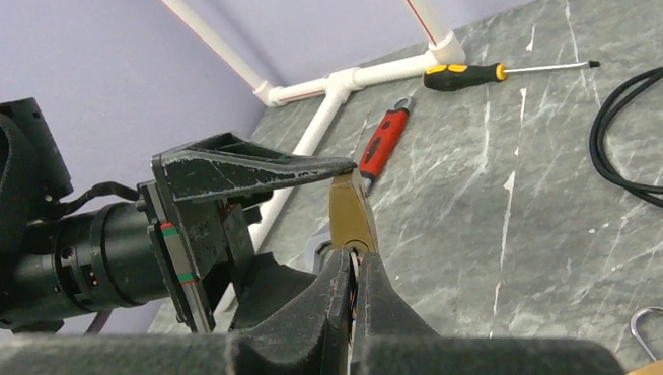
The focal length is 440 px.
depth from camera for the point at (526,235) -> 34.9 centimetres
I want to know how far the point at (643,103) is from the camera. -> 35.2 centimetres
Are the camera and the point at (181,82) separated by more than 30 centimetres? -> Yes
What's the camera depth reading for the point at (278,26)? -> 74.3 centimetres
Which object lies further away from the lens, the point at (246,44) or the point at (470,239)? -> The point at (246,44)
Using depth, how far is the point at (181,82) from the point at (470,239)? -> 57.1 centimetres
Camera-to-point at (555,152) range? -> 38.1 centimetres
dist the point at (526,235) to the point at (278,26)? -> 55.4 centimetres
